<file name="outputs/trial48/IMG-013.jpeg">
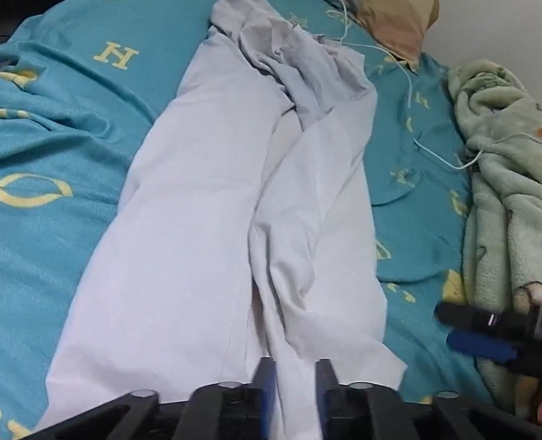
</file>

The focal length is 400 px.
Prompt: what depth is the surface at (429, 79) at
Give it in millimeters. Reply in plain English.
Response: The z-distance from the camera to the surface at (429, 79) is 957 millimetres.

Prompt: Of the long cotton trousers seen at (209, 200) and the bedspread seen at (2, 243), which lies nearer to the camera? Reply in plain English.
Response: In this photo, of the long cotton trousers seen at (209, 200) and the bedspread seen at (2, 243), the one closer to the camera is the bedspread.

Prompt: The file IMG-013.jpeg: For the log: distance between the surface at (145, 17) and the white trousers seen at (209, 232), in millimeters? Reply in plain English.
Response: As the crow flies, the surface at (145, 17) to the white trousers seen at (209, 232) is 371 millimetres.

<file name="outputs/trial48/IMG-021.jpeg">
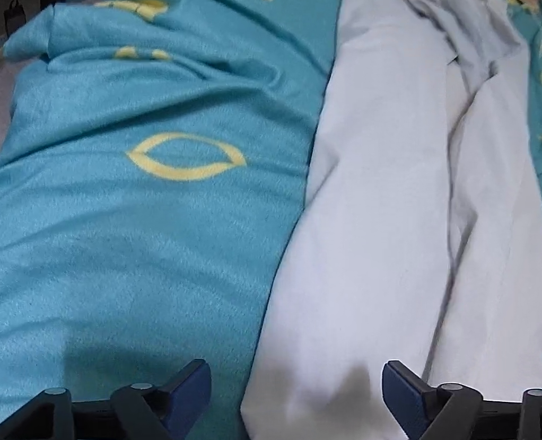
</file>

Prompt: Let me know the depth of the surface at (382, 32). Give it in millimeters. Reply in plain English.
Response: The z-distance from the camera to the surface at (382, 32) is 322 millimetres.

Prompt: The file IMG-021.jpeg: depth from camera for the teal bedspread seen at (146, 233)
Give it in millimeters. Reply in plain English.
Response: The teal bedspread seen at (146, 233) lies at roughly 206 millimetres from the camera.

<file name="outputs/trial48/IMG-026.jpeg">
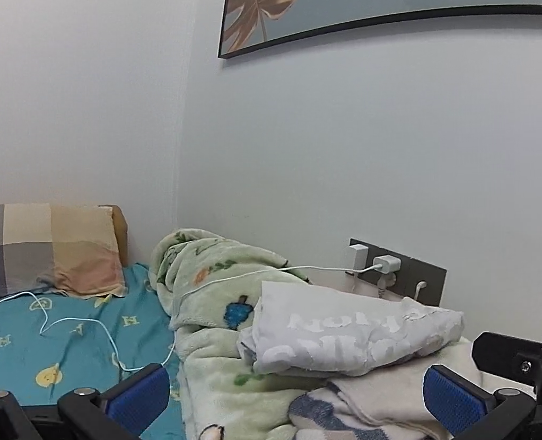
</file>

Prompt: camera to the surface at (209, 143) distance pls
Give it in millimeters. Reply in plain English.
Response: In this image, the depth of the surface at (209, 143) is roughly 1453 millimetres.

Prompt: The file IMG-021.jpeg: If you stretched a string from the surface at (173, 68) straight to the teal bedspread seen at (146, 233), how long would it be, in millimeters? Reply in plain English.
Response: The actual distance between the surface at (173, 68) and the teal bedspread seen at (146, 233) is close to 114 millimetres.

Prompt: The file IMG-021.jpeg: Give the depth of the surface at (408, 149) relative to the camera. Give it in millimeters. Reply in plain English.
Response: The distance from the camera to the surface at (408, 149) is 269 millimetres.

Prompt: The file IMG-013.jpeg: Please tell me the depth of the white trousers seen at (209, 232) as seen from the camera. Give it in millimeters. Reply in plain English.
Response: The camera is separated from the white trousers seen at (209, 232) by 293 millimetres.

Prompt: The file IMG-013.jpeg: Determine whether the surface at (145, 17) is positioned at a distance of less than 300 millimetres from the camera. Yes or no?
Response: No

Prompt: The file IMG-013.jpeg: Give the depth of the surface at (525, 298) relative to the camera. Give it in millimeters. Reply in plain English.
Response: The distance between the lens and the surface at (525, 298) is 394 millimetres.

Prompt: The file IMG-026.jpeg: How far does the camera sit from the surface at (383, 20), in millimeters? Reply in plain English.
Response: From where the picture was taken, the surface at (383, 20) is about 789 millimetres away.

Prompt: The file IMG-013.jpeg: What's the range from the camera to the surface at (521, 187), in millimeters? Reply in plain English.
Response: The scene depth at the surface at (521, 187) is 528 millimetres.

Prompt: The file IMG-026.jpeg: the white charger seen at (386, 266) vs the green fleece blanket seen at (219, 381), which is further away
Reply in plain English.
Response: When the white charger seen at (386, 266) and the green fleece blanket seen at (219, 381) are compared by camera distance, the farther is the white charger.

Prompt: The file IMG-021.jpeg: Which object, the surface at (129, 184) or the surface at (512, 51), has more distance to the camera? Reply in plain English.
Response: Comparing the surface at (129, 184) with the surface at (512, 51), the object at greater depth is the surface at (512, 51).

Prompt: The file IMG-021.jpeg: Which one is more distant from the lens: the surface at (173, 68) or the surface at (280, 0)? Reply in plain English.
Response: Ranking the surface at (173, 68) and the surface at (280, 0) by depth, the farther comes out as the surface at (280, 0).

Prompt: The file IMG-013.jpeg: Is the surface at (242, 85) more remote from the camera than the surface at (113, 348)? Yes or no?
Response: Yes

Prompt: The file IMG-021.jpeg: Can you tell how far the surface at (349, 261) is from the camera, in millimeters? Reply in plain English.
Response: The surface at (349, 261) appears at a camera distance of 219 millimetres.

